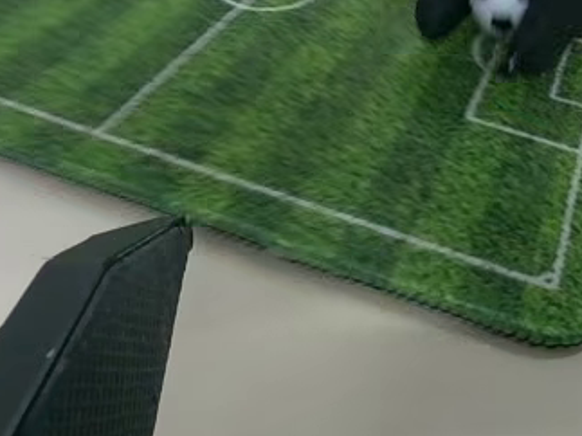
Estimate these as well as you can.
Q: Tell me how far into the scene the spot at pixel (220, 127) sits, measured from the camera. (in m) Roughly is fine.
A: 0.18m
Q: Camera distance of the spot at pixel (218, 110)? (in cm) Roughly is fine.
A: 18cm
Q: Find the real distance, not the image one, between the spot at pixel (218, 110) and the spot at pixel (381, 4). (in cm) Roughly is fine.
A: 8cm
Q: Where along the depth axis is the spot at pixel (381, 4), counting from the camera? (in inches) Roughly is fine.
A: 9in
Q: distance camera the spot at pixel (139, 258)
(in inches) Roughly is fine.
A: 3in
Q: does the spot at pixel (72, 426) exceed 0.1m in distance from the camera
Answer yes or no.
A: no
